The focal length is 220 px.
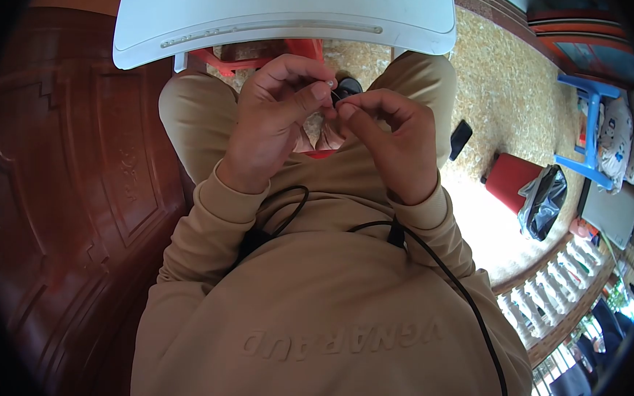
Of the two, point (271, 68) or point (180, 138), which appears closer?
point (271, 68)

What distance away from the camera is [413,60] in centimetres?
32.3

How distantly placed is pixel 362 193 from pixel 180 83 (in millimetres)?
379

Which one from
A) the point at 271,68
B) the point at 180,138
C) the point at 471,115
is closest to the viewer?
the point at 271,68

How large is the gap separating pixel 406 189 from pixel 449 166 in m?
0.83

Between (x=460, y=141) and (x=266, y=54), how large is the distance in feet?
2.79

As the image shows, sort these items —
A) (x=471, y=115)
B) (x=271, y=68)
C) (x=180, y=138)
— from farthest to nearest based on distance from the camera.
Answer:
(x=471, y=115) > (x=180, y=138) > (x=271, y=68)

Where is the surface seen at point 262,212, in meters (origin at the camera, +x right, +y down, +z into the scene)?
(-0.088, 0.025, 0.355)

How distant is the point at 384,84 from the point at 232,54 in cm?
59.0

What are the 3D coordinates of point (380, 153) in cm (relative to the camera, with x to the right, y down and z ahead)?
(5.4, -3.7, 18.0)

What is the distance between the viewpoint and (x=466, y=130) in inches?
30.22

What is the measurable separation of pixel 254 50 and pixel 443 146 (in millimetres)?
679

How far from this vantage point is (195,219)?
221mm

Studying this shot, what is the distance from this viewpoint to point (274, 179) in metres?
0.39

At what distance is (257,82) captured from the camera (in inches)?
6.90

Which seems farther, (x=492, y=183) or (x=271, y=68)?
(x=492, y=183)

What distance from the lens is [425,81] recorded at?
1.035 feet

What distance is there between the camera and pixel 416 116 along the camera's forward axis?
0.17 metres

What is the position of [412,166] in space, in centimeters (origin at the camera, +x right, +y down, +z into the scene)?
(8.3, -2.7, 18.0)

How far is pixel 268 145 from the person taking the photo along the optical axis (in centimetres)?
18.3

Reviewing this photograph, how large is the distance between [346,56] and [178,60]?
1.808ft

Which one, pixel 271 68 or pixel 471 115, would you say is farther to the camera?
pixel 471 115

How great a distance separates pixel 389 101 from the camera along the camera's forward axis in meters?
0.18
